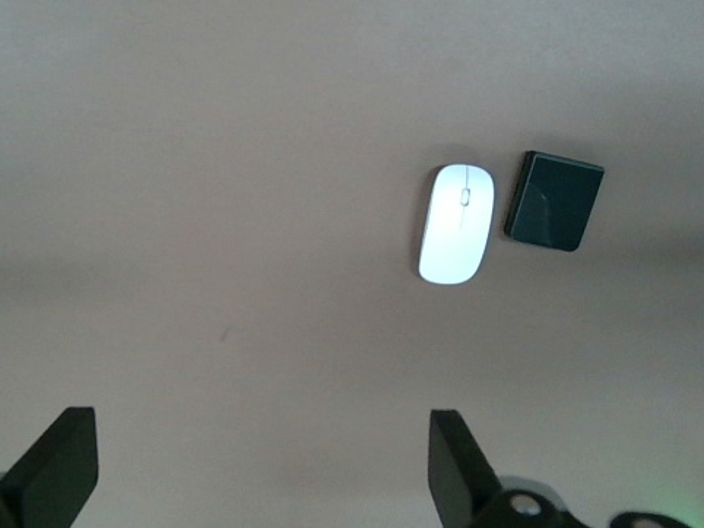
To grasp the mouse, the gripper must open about 2.2 inches.
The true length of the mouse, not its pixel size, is 4.3 inches.
